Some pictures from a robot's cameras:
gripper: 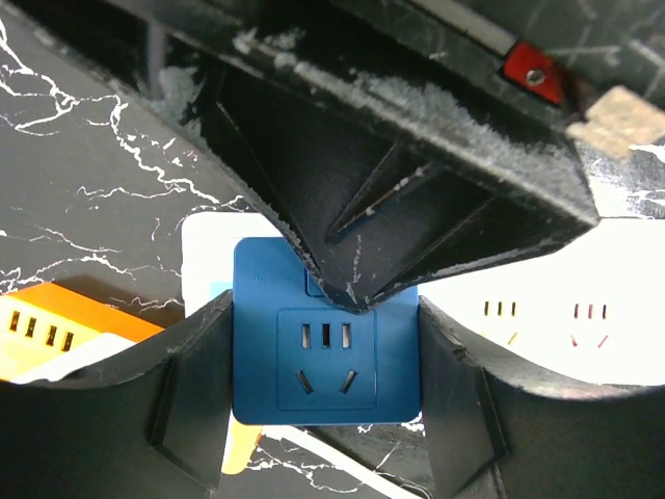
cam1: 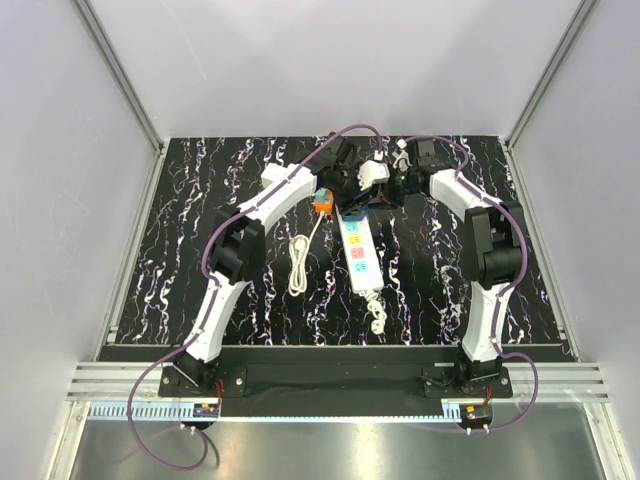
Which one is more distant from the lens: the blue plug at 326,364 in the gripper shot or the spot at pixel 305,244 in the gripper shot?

blue plug at 326,364 in the gripper shot

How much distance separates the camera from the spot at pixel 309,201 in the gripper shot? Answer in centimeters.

8.7

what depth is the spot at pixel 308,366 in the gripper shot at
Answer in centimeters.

12.3

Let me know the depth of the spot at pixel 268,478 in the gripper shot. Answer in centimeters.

24.8

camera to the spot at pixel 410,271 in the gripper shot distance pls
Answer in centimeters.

9.3

